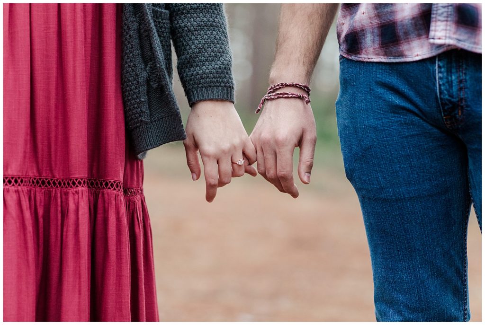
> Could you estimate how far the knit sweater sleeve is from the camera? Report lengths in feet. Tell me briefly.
Around 4.2 ft.
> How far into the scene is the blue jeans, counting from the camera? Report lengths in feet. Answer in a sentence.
That's 3.8 ft.
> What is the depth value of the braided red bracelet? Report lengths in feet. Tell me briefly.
Roughly 4.2 ft.
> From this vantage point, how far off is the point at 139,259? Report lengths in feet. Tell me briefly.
4.1 ft, roughly.
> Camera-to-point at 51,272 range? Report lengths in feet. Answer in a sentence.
That's 3.9 ft.
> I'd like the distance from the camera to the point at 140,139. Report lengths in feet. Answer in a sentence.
The point at 140,139 sits about 4.1 ft away.
